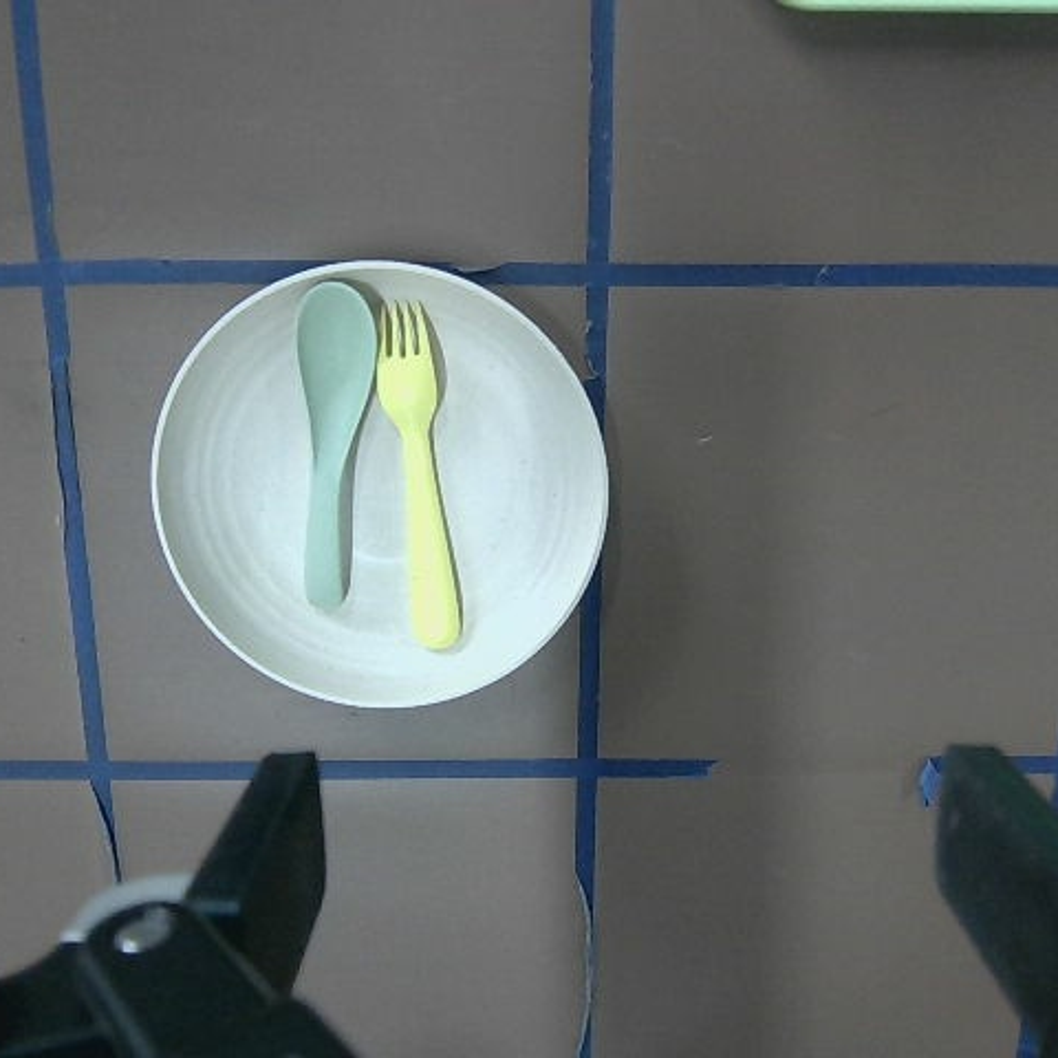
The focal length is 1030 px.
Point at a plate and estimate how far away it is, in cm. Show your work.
Position in the image: (523, 472)
Edges: (153, 484), (607, 484)
Apparent span = 607 - 153 = 454 px
Physical span ~ 19.5 cm
Depth = focal length * physical span / apparent span = 1030 * 19.5 / 454 = 44.2 cm
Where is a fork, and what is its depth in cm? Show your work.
Position in the image: (406, 380)
Edges: (399, 305), (433, 650)
Apparent span = sqrt((433 - 399)**2 + (650 - 305)**2) = 347 px
Physical span ~ 15.5 cm
Depth = focal length * physical span / apparent span = 1030 * 15.5 / 347 = 46.0 cm
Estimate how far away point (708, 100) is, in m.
0.44
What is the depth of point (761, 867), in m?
0.52
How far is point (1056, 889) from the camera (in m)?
0.11
